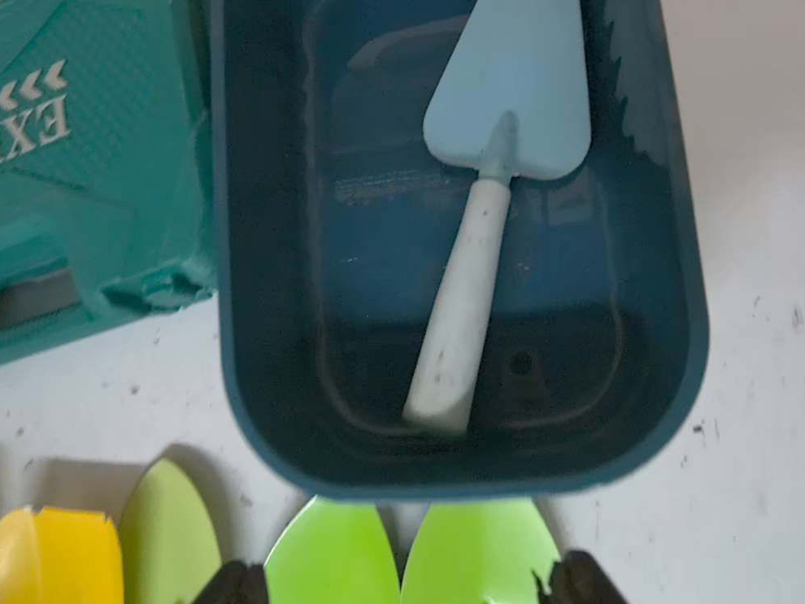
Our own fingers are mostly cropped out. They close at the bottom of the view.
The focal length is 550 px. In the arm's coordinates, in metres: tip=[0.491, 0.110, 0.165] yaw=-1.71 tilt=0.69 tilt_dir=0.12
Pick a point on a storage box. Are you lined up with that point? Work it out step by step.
Storage box: pixel (261, 184)
Where the gripper would land if it went straight down: (451, 502)
Offset right in the image ≈ -0.082 m
Offset up in the image ≈ 0.117 m
Image right, in the arm's axes = (cos(yaw), sin(yaw)) = (cos(-1.71), sin(-1.71)) = (-0.139, -0.990)
Image up, in the arm's axes = (-sin(yaw), cos(yaw)) = (0.990, -0.139)
Move = offset right × image right + offset up × image up = -0.082 × (-0.139, -0.990) + 0.117 × (0.990, -0.139) = (0.127, 0.065) m
Target = tip + move = (0.491, 0.110) + (0.127, 0.065) = (0.618, 0.175) m
Distance to move = √(0.127² + 0.065²) = 0.143 m
Lined up (within 0.02 m)? 0.143 ≥ 0.02, so no
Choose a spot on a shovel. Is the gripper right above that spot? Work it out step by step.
Shovel: pixel (509, 82)
Where the gripper would land if it went straight down: (451, 502)
Offset right in the image ≈ 0.024 m
Offset up in the image ≈ 0.164 m
Image right, in the arm's axes = (cos(yaw), sin(yaw)) = (cos(-1.71), sin(-1.71)) = (-0.139, -0.990)
Image up, in the arm's axes = (-sin(yaw), cos(yaw)) = (0.990, -0.139)
Move = offset right × image right + offset up × image up = 0.024 × (-0.139, -0.990) + 0.164 × (0.990, -0.139) = (0.159, -0.047) m
Target = tip + move = (0.491, 0.110) + (0.159, -0.047) = (0.650, 0.063) m
Distance to move = √(0.159² + (-0.047)²) = 0.166 m
Lined up (within 0.02 m)? 0.166 ≥ 0.02, so no
